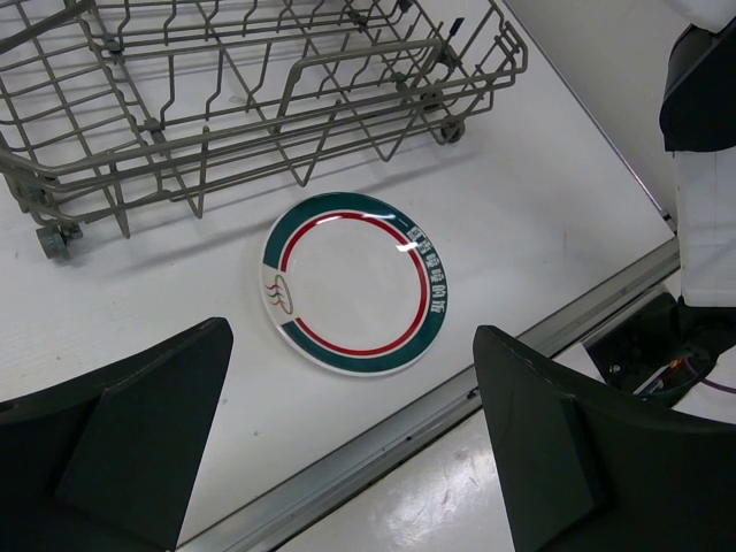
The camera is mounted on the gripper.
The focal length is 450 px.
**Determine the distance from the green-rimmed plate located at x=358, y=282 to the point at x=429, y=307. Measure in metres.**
0.080 m

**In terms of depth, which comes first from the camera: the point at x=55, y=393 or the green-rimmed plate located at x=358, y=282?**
the point at x=55, y=393

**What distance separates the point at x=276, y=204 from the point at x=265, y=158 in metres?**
0.056 m

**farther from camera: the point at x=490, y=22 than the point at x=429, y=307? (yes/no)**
yes

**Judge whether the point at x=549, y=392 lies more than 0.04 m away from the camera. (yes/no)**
yes

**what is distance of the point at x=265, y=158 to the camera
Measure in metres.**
0.492 m

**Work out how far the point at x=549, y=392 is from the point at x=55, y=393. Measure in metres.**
0.095 m

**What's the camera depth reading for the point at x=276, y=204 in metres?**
0.481 m

